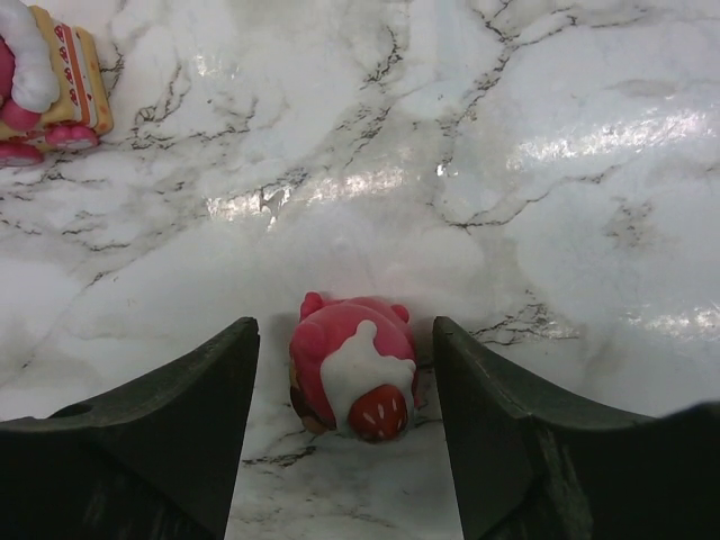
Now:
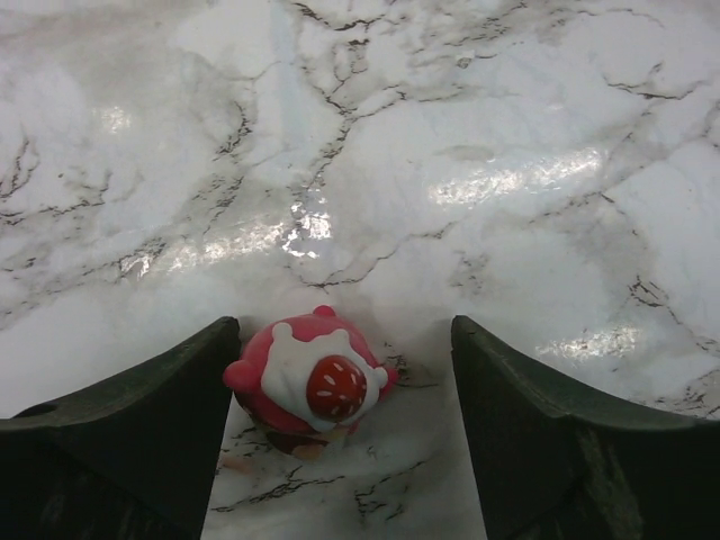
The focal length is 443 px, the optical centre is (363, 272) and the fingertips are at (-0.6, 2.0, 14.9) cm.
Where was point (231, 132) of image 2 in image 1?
[380, 59]
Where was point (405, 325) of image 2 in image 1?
[550, 273]
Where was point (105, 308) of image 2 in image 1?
[246, 234]
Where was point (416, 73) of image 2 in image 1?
out of view
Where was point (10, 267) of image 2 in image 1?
[161, 189]
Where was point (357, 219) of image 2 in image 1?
[508, 158]
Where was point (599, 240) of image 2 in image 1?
out of view
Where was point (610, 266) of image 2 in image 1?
out of view
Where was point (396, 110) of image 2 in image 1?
[564, 37]
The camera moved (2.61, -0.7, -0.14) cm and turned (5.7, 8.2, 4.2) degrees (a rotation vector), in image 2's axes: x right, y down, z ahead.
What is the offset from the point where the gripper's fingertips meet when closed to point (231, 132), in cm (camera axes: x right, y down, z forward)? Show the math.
Same point in image 1: (380, 59)
Lens distortion: small
Without the rotation = (380, 59) rotated by (-5.7, -8.2, -4.2) degrees = (303, 111)
Shift in x = 303 − 231 = 72 px
Pixels from centre = 303 − 363 = -60 px
Depth = (focal length × move right − pixels from centre × move ahead) / shift = (443 × 2.61 − (-60) × (-0.14)) / 72 = (1156.23 − 8.4) / 72 = 1147.83 / 72 = 15.9 cm
Right of the camera = (x − centre x) × depth / focal length = (231 − 363) × 15.9 / 443 = -4.7 cm
Down from the camera = (y − centre y) × depth / focal length = (132 − 272) × 15.9 / 443 = -5.0 cm
From the fingertips = (right, down, depth) − fingertips = (-4.7, -5.0, 15.9) − (-0.6, 2.0, 14.9) = (-4.1, -7.0, 1.0) cm
Is that point where the fingertips would close? no
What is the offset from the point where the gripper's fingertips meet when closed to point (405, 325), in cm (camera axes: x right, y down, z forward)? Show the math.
Same point in image 1: (550, 273)
Lens distortion: small
Without the rotation = (550, 273) rotated by (-5.7, -8.2, -4.2) degrees = (481, 305)
Shift in x = 481 − 405 = 76 px
Pixels from centre = 481 − 363 = 118 px
Depth = (focal length × move right − pixels from centre × move ahead) / shift = (443 × 2.61 − 118 × (-0.14)) / 76 = (1156.23 − (-16.52)) / 76 = 1172.75 / 76 = 15.4 cm
Right of the camera = (x − centre x) × depth / focal length = (405 − 363) × 15.4 / 443 = 1.5 cm
Down from the camera = (y − centre y) × depth / focal length = (325 − 272) × 15.4 / 443 = 1.8 cm
From the fingertips = (right, down, depth) − fingertips = (1.5, 1.8, 15.4) − (-0.6, 2.0, 14.9) = (2.1, -0.2, 0.5) cm
Is that point where the fingertips would close? maybe
